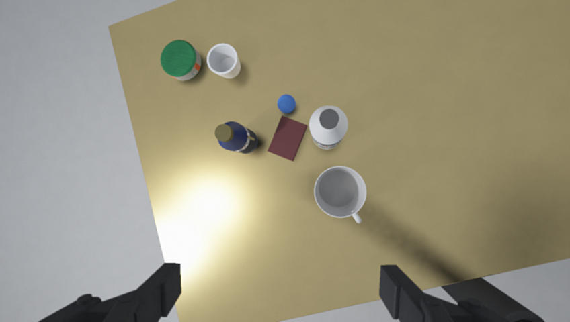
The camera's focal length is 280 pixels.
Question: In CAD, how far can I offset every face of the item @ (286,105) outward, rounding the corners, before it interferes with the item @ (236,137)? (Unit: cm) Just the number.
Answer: 7.5

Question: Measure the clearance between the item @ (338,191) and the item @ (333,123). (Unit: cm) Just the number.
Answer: 4.0

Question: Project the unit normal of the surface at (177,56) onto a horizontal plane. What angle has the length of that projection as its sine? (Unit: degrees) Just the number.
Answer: 0

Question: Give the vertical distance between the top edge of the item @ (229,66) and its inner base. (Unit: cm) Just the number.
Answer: 4.7

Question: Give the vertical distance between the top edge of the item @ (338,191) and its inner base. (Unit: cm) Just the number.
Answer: 10.0

